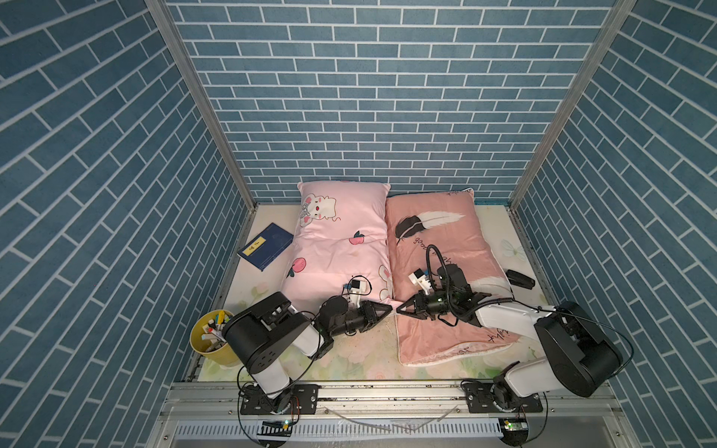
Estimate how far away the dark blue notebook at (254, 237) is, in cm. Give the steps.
Real size ≈ 17.5 cm
Opposite edges: (237, 252), (272, 222)
Size in pixels = √((272 − 237)² + (252 − 222)²) = 46 px
Focal length ≈ 270 px
Depth = focal length × real size / size in pixels = 270 × 17.5 / 46 = 102.7 cm
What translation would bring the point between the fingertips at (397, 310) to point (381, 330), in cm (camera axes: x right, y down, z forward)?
-4.7, 7.9, 5.1
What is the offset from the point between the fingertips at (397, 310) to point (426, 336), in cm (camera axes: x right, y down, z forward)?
9.1, 8.6, 1.7
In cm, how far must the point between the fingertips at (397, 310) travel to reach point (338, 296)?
20.9
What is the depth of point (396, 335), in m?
0.86
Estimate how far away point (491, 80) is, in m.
0.87
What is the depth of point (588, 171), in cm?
84.2
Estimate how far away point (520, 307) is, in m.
0.56
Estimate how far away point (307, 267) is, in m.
0.87
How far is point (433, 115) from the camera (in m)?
0.96
